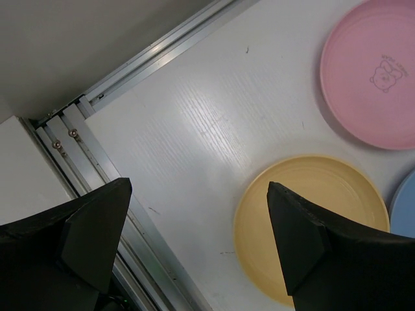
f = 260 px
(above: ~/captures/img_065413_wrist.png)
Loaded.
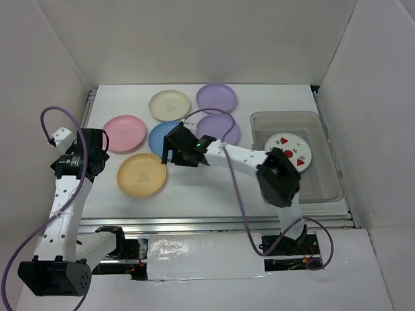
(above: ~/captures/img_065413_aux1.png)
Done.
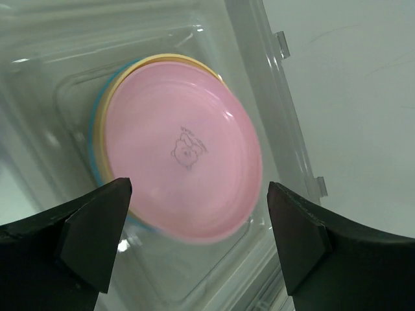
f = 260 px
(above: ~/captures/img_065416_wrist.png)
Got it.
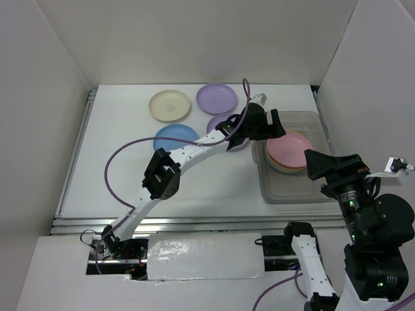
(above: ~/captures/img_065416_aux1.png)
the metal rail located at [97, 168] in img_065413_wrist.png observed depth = 14 in
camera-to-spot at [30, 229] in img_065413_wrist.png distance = 3 in
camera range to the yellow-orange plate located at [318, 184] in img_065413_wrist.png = 13 in
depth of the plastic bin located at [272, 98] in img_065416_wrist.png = 18 in
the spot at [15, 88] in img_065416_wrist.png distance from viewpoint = 9 in
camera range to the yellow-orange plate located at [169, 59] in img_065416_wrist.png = 11 in
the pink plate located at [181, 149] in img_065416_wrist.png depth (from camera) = 11 in
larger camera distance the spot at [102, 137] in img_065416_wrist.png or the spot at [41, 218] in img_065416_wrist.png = The spot at [102, 137] in img_065416_wrist.png
